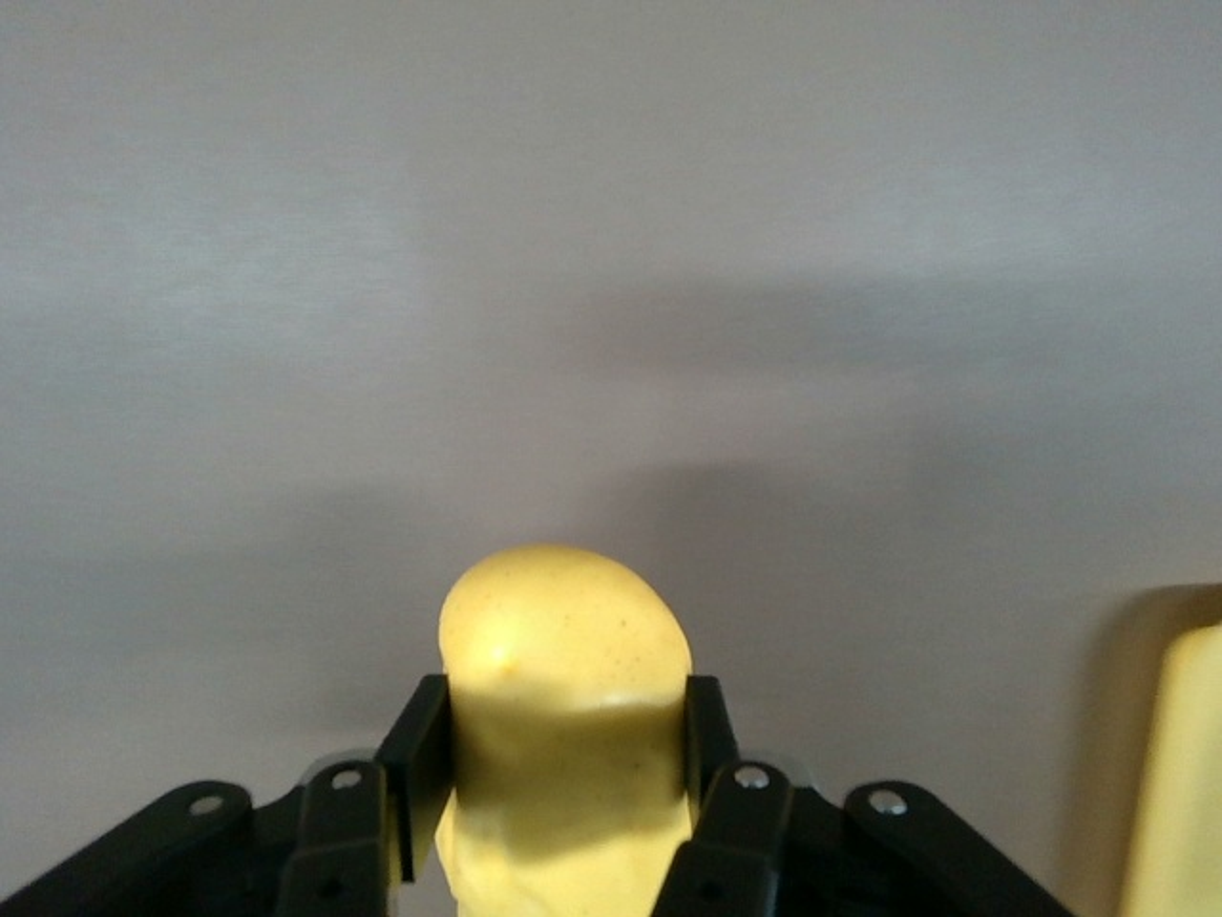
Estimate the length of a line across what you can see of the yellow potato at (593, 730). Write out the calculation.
True span ~ 4.3 cm
Opposite edges: (455, 730), (682, 730)
Span in pixels = 682 - 455 = 227 px
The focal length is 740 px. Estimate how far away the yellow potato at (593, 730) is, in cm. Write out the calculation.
Distance = focal length * true span / span in pixels = 740 * 4.3 / 227 = 14.0 cm
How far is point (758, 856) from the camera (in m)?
0.092
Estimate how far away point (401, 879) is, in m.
0.124
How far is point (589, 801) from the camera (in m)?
0.134
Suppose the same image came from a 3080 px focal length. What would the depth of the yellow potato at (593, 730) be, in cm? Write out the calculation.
Distance = focal length * true span / span in pixels = 3080 * 4.3 / 227 = 58.3 cm
